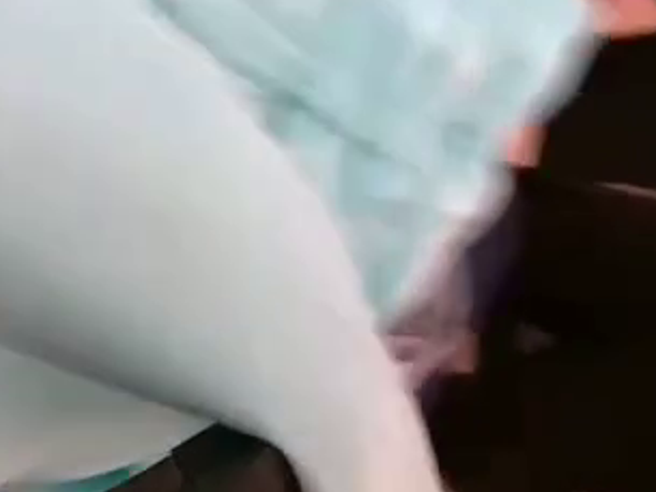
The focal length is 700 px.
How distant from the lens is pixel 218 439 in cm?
8.0

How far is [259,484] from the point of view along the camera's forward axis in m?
0.077

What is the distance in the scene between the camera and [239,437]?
80mm

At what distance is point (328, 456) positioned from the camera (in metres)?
0.100
